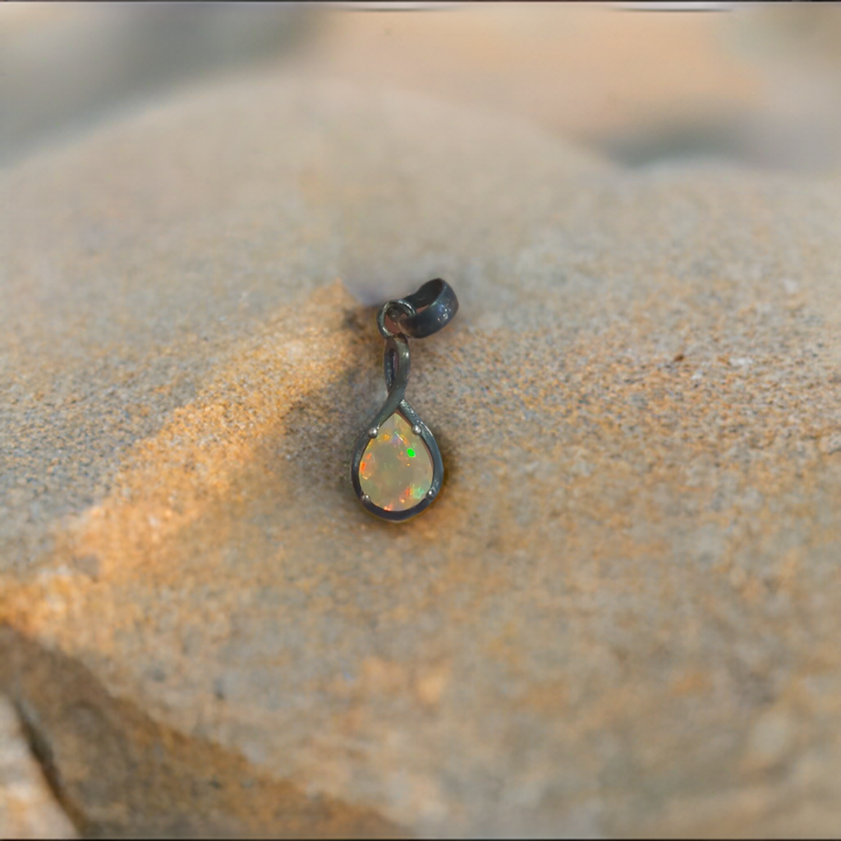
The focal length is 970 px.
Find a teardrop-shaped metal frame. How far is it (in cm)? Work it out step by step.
Pixel: (413, 420)
Opposite edges: (396, 336), (397, 521)
Span in the image = sqrt((397 - 396)**2 + (521 - 336)**2) = 185 px
Real span ~ 1.8 cm
Distance = focal length * real span / span in the image = 970 * 1.8 / 185 = 9.4 cm
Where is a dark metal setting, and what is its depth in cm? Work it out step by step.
Pixel: (396, 373)
Opposite edges: (386, 519), (425, 283)
Span in the image = sqrt((425 - 386)**2 + (519 - 283)**2) = 239 px
Real span ~ 2.4 cm
Distance = focal length * real span / span in the image = 970 * 2.4 / 239 = 9.7 cm
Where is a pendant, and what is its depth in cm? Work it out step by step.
Pixel: (397, 425)
Opposite edges: (388, 518), (421, 286)
Span in the image = sqrt((421 - 388)**2 + (518 - 286)**2) = 234 px
Real span ~ 2.2 cm
Distance = focal length * real span / span in the image = 970 * 2.2 / 234 = 9.1 cm
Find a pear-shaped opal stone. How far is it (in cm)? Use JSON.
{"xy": [396, 466], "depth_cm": 9.1}
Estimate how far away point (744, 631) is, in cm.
8.1
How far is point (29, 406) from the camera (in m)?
0.095
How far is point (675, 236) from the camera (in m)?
0.110
